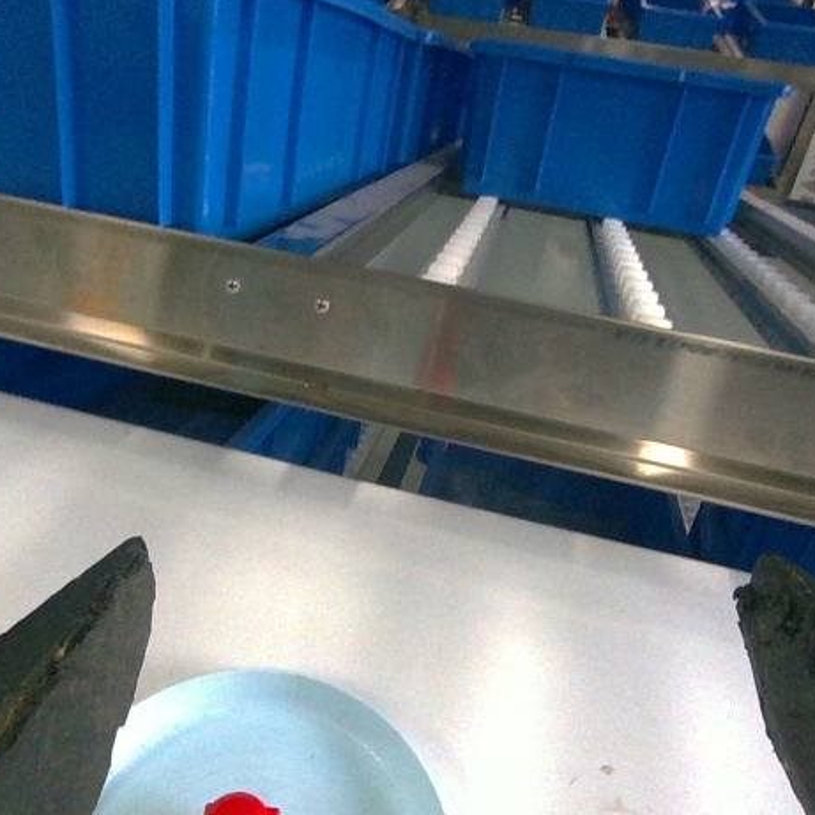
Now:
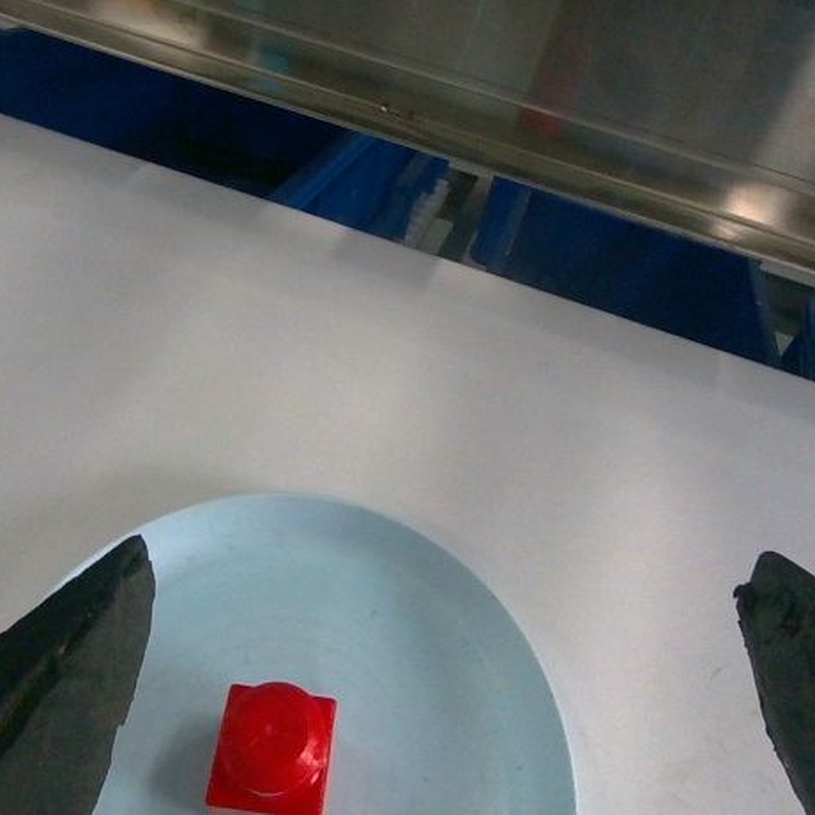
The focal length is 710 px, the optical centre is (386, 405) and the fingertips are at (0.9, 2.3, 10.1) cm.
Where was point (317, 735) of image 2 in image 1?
out of view
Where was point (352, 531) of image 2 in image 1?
[293, 694]
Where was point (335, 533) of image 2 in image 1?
[280, 697]
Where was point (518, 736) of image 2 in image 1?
out of view
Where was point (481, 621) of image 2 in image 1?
[390, 752]
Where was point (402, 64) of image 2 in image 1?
[313, 362]
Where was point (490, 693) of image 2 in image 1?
[400, 807]
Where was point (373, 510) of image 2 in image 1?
[307, 675]
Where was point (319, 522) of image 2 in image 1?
[268, 690]
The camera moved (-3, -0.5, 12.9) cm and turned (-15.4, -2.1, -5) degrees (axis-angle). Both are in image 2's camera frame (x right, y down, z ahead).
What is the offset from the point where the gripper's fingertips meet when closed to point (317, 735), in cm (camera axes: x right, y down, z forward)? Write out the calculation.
Same point in image 1: out of view, so can't triangulate
Depth by eye: about 19.5 cm
Right of the camera = (x - centre x) * depth / focal length = (317 - 386) * 19.5 / 710 = -1.9 cm
Down from the camera = (y - centre y) * depth / focal length = (735 - 405) * 19.5 / 710 = 9.1 cm
From the fingertips = (right, down, depth) - fingertips = (-1.9, 9.1, 19.5) - (0.9, 2.3, 10.1) = (-2.8, 6.8, 9.4) cm
Between the fingers? no
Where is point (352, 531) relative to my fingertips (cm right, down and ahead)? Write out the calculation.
Same point in image 1: (293, 694)
Lens distortion: small
Without the rotation = (293, 694) rotated by (15.4, 2.1, 5) degrees = (310, 481)
Disparity in y = 481 - 531 = -50 px
Pixels from centre = 481 - 405 = 76 px
Depth = (focal length * move down - pixels from centre * move ahead) / disparity = (710 * (-0.5) - 76 * 12.9) / (-50) = (-355 - 980.4) / (-50) = -1335.4 / (-50) = 26.7 cm
Right of the camera = (x - centre x) * depth / focal length = (352 - 386) * 26.7 / 710 = -1.3 cm
Down from the camera = (y - centre y) * depth / focal length = (531 - 405) * 26.7 / 710 = 4.7 cm
From the fingertips = (right, down, depth) - fingertips = (-1.3, 4.7, 26.7) - (0.9, 2.3, 10.1) = (-2.2, 2.4, 16.6) cm
Between the fingers? no
